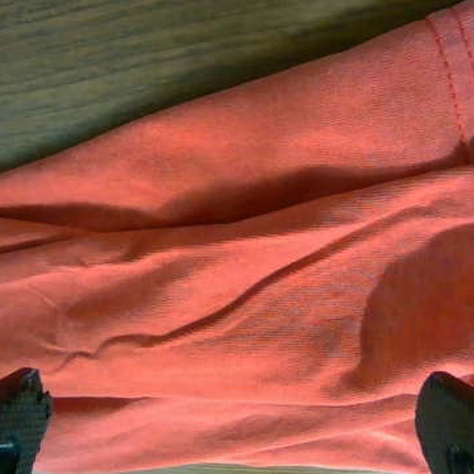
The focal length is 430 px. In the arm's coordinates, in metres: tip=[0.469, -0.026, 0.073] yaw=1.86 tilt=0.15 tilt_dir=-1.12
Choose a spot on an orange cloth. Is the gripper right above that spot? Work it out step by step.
Orange cloth: pixel (266, 256)
Going straight down, the gripper lands at: (257, 266)
Gap right in the image ~ 0.003 m
Gap up in the image ~ 0.003 m
Image right, in the arm's axes = (cos(yaw), sin(yaw)) = (cos(1.86), sin(1.86)) = (-0.285, 0.958)
Image up, in the arm's axes = (-sin(yaw), cos(yaw)) = (-0.958, -0.285)
Move = gap right * image right + gap up * image up = 0.003 * (-0.285, 0.958) + 0.003 * (-0.958, -0.285) = (-0.004, 0.002) m
New position = tip + move = (0.469, -0.026) + (-0.004, 0.002) = (0.465, -0.024) m
Distance to move = sqrt((-0.004)**2 + 0.002**2) = 0.004 m
Lined up (within 0.02 m)? 0.004 < 0.02, so yes
